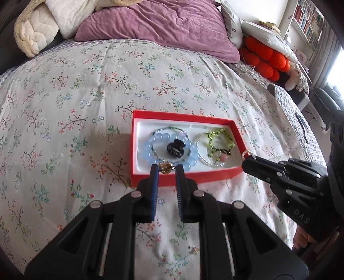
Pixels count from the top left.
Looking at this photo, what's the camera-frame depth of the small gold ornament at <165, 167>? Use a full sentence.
The range from the camera to the small gold ornament at <165, 167> is 12.9 cm.
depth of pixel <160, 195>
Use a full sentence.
The z-distance from the camera to pixel <160, 195> is 17.0 cm.
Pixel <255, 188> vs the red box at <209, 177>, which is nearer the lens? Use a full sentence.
Between pixel <255, 188> and the red box at <209, 177>, the one closer to the camera is the red box at <209, 177>.
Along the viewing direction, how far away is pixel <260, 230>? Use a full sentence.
The distance from the camera to pixel <260, 230> is 4.2 cm.
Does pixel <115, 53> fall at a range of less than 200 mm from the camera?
No.
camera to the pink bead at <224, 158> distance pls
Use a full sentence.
In camera coordinates, the pink bead at <224, 158> has a depth of 18.9 cm.
